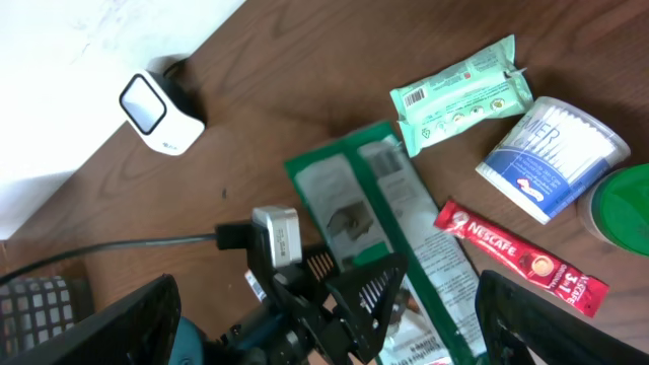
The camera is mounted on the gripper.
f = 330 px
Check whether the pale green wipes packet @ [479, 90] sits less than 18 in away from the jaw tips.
Yes

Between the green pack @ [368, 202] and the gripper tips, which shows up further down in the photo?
The gripper tips

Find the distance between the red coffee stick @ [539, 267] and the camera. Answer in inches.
12.2 in

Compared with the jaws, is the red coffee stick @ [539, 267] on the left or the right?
Right

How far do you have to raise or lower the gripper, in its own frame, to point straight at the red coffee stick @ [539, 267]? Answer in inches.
Down 5.2 in

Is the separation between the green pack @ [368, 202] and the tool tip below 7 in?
No

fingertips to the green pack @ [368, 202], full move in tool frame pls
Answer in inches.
Right 2.1 in, down 4.4 in and forward 10.6 in

